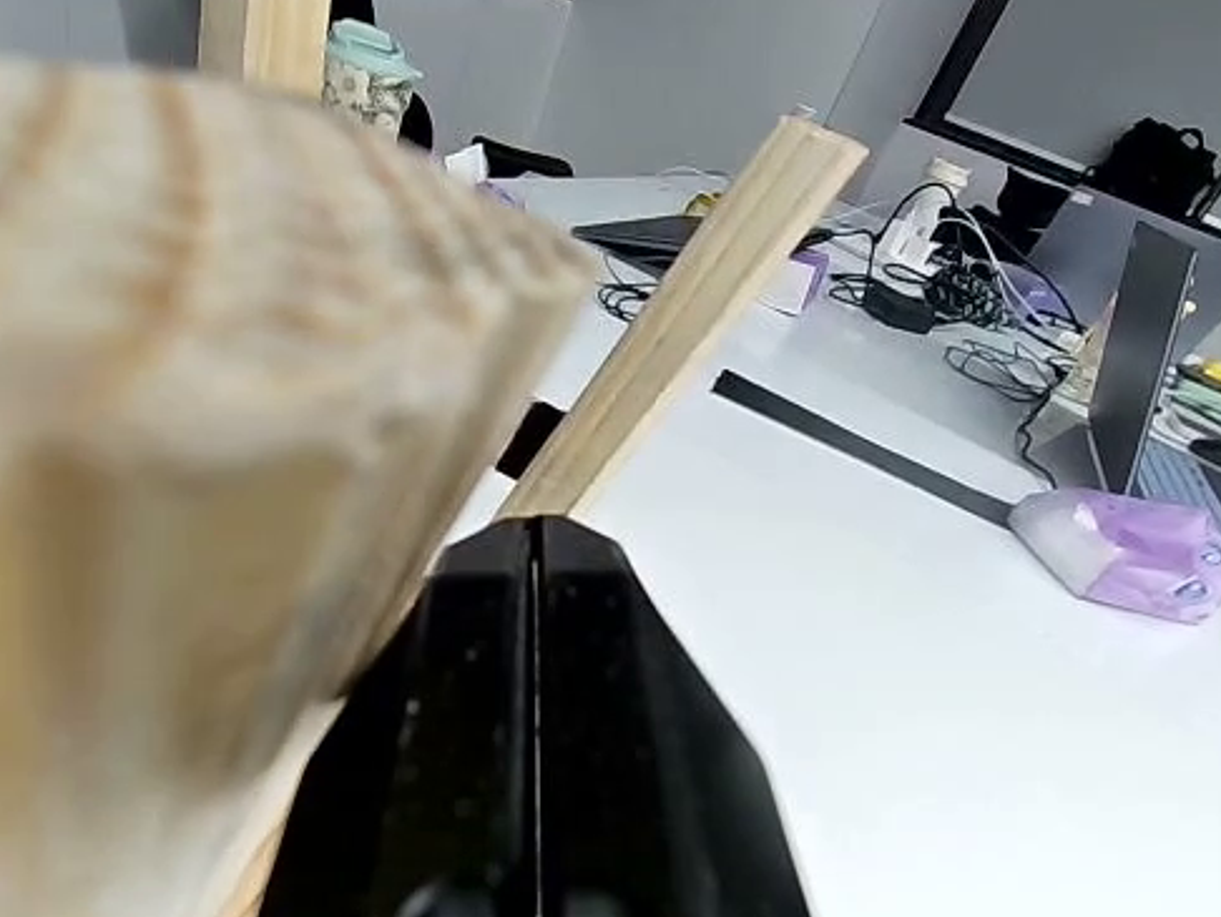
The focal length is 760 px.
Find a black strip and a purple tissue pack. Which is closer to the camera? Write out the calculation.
Black strip: pixel (734, 388), depth ≈ 67.7 cm
Purple tissue pack: pixel (1124, 551), depth ≈ 53.8 cm
Comparison: 53.8 < 67.7
Closer to the camera: purple tissue pack
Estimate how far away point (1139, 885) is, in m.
0.34
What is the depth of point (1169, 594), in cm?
54.4
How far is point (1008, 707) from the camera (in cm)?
41.6
